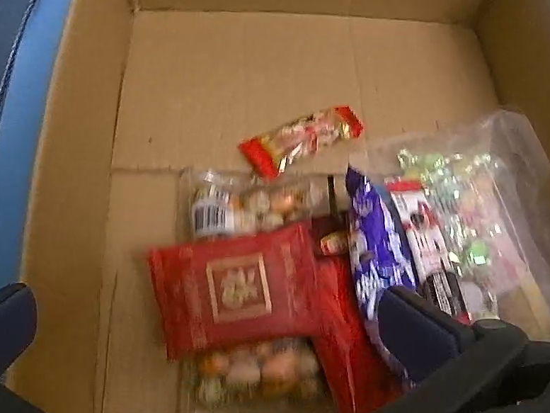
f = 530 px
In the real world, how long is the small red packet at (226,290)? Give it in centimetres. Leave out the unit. 7.9
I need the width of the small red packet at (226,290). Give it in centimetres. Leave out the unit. 5.2
